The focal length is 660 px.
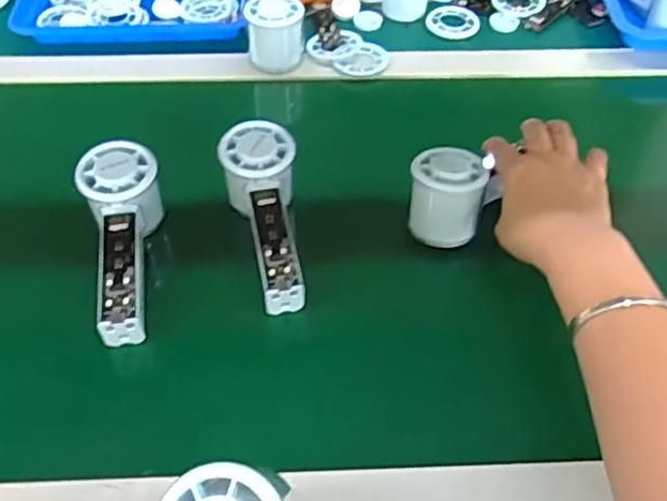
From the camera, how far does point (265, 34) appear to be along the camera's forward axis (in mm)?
637

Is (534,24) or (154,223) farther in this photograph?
(534,24)

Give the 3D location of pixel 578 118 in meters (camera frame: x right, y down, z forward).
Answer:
(0.303, -0.163, 0.806)

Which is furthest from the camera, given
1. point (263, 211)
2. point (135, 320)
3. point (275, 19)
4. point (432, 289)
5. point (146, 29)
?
point (146, 29)

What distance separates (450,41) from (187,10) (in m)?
0.290

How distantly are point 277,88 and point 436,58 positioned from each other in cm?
17.2

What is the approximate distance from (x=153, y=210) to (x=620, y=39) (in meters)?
0.528

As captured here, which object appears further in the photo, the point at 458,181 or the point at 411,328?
the point at 411,328

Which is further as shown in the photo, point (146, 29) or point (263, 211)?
point (146, 29)

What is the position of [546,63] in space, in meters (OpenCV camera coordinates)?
(0.232, -0.203, 0.708)

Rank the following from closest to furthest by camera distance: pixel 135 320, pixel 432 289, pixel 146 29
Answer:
pixel 135 320
pixel 432 289
pixel 146 29

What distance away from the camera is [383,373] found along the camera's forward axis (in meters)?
0.563

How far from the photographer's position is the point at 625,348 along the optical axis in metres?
0.340

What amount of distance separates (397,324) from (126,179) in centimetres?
24.9

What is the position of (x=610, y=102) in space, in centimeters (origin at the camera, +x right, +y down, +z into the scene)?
(33.5, -17.9, 78.8)

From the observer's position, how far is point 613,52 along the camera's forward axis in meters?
0.704

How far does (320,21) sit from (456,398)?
0.424m

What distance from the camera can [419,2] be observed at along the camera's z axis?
28.41 inches

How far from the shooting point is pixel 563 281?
15.92 inches

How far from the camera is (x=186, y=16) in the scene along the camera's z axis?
705 mm

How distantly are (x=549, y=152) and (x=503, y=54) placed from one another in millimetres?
255

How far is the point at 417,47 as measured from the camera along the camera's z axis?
711 millimetres

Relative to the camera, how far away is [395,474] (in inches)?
15.35
